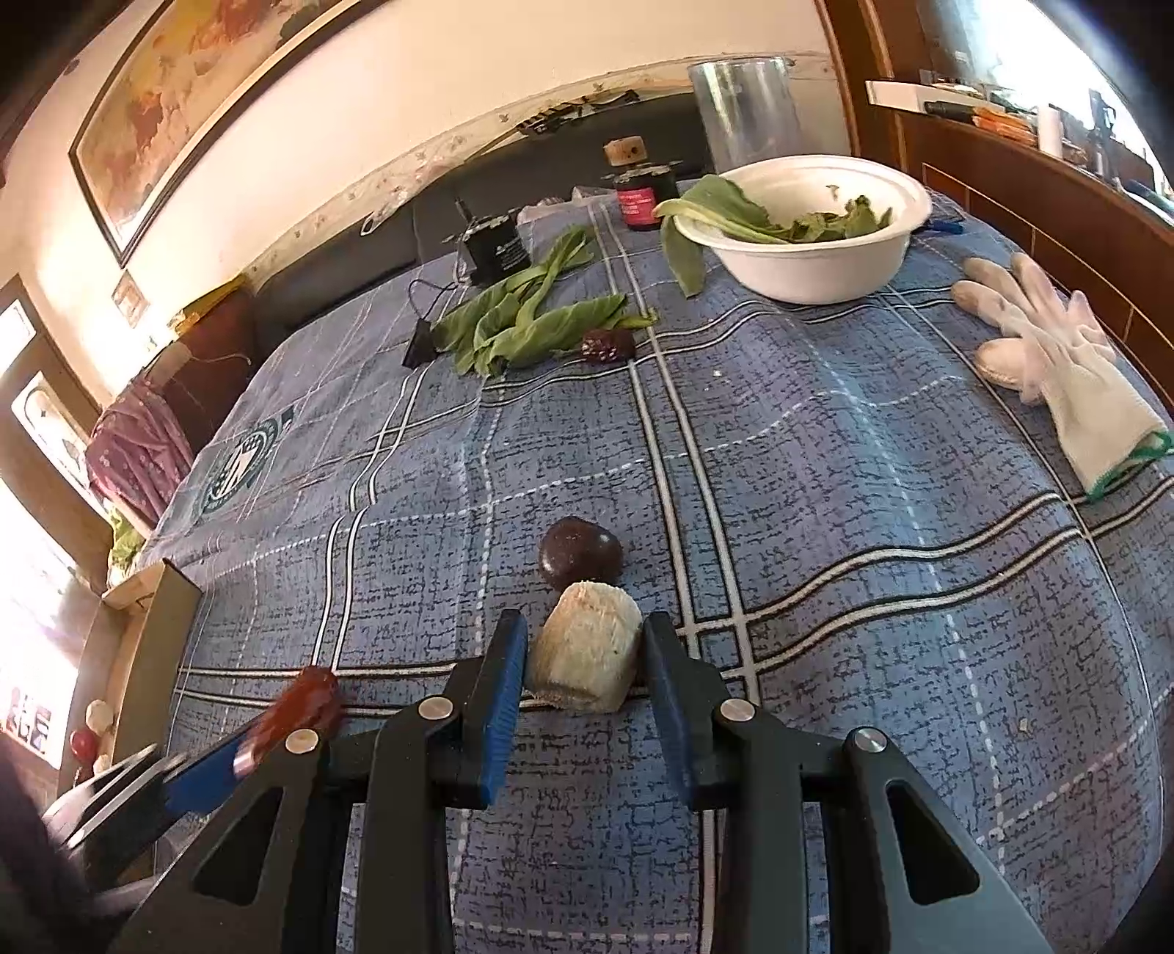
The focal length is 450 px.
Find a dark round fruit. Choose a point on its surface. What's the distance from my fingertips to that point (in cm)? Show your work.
Where the fingertips would meet: at (583, 631), depth ≈ 12.9 cm
Dark round fruit: at (577, 548), depth ≈ 13.9 cm
Ahead = object depth - fingertip depth = 13.9 - 12.9 = 1.0 cm
Right of the fingertips ≈ -0.2 cm
Down from the fingertips ≈ -2.4 cm
Total distance = sqrt(ahead^2 + right^2 + down^2) = sqrt(1.0^2 + (-0.2)^2 + (-2.4)^2) = 2.6 cm
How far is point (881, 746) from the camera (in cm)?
6.2
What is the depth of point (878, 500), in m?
0.121
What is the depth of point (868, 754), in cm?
6.1
